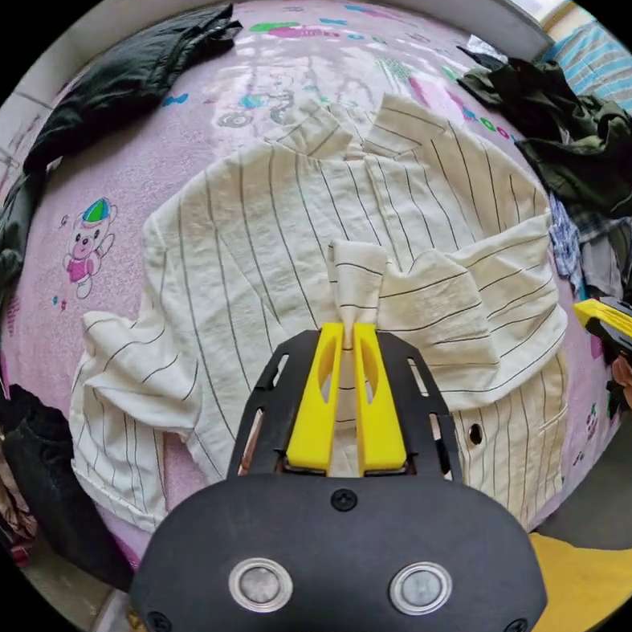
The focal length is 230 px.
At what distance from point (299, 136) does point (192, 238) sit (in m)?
0.135

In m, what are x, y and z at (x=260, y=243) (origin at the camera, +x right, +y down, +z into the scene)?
(-0.048, -0.062, 0.187)

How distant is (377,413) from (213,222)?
0.176m

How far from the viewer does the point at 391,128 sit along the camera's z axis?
0.204m

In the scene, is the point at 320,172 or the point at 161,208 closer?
the point at 161,208

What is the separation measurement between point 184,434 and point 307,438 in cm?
15.3

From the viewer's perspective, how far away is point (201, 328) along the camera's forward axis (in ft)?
0.517

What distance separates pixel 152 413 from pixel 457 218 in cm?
34.3

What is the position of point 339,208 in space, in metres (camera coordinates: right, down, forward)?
(0.020, -0.102, 0.200)

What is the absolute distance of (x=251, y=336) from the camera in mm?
182

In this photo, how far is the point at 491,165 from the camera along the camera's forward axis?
0.542 ft

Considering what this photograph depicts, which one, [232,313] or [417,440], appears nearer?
[417,440]

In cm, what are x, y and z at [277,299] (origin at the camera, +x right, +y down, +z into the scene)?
(-3.3, -1.4, 18.9)

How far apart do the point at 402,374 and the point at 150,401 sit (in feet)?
0.605

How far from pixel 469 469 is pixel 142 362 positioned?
326 millimetres

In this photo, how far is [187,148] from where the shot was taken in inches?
8.16

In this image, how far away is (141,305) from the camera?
0.603 feet

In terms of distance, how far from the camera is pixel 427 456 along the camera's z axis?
55 mm

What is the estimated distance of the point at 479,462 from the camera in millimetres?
179

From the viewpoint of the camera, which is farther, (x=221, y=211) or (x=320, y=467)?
(x=221, y=211)

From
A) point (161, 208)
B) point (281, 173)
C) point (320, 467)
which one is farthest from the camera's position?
point (281, 173)

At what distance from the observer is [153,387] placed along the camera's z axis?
141 millimetres

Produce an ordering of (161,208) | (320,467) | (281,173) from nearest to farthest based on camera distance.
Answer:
(320,467) → (161,208) → (281,173)
